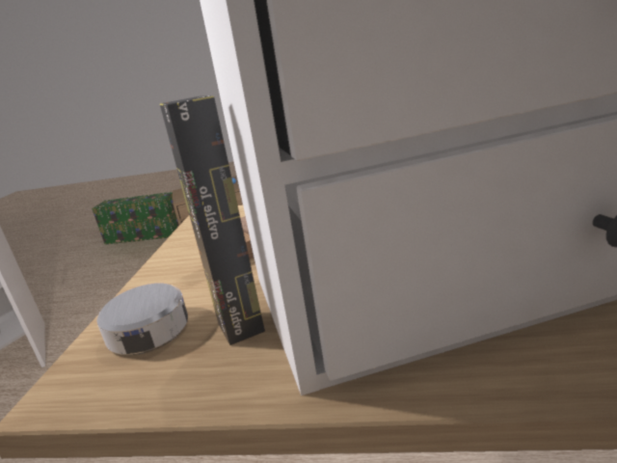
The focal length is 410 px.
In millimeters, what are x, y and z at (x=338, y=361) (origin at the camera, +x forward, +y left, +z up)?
(297, -21, -94)

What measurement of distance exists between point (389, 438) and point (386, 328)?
74mm

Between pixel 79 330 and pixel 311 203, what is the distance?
2067 millimetres

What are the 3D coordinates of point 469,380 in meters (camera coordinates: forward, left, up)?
(0.308, -0.117, -0.110)

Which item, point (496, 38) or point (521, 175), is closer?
point (496, 38)

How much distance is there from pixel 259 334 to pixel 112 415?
0.460ft

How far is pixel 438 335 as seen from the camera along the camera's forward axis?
1.032 feet

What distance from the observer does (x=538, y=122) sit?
289 millimetres

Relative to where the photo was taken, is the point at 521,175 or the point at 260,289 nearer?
the point at 521,175

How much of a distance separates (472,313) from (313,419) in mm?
142

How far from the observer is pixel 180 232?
68.4 centimetres

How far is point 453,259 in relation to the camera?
29.4 cm

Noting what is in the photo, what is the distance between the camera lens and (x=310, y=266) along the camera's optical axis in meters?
0.27

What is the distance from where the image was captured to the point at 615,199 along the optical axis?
316 mm

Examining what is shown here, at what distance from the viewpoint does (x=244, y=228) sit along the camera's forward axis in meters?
0.60

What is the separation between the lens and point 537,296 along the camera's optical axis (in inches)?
12.94

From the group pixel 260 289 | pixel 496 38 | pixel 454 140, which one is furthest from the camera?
pixel 260 289
